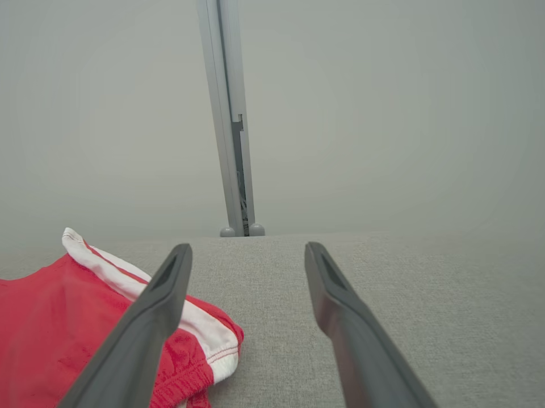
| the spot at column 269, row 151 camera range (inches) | 25.1 |
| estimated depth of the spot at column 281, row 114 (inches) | 23.9 |
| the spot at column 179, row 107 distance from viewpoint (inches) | 23.2 |
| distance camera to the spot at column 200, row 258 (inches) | 13.2 |
